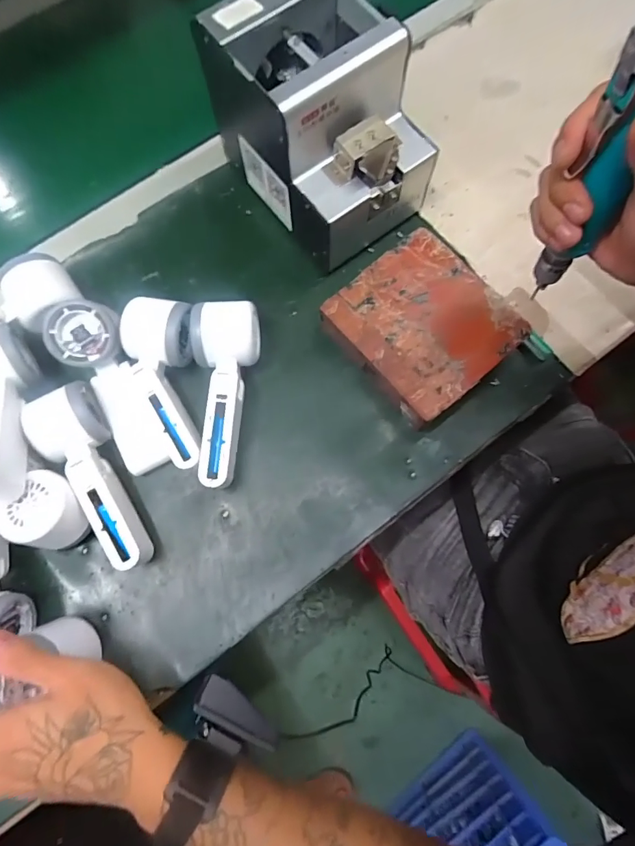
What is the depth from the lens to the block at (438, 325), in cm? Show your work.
Edge pixels: (368, 265), (478, 382)
Real span across the view ~ 14.9 cm
Span in pixels = sqrt((478 - 368)**2 + (382 - 265)**2) = 161 px
Focal length ~ 450 px
Depth = focal length * real span / span in pixels = 450 * 14.9 / 161 = 41.6 cm
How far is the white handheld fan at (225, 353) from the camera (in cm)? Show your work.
Edge pixels: (224, 301), (224, 488)
Real span across the view ~ 16.9 cm
Span in pixels = 488 - 301 = 187 px
Depth = focal length * real span / span in pixels = 450 * 16.9 / 187 = 40.7 cm
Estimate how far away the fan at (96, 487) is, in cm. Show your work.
Edge pixels: (48, 392), (135, 566)
Real span across the view ~ 16.7 cm
Span in pixels = sqrt((135 - 48)**2 + (566 - 392)**2) = 195 px
Depth = focal length * real span / span in pixels = 450 * 16.7 / 195 = 38.5 cm
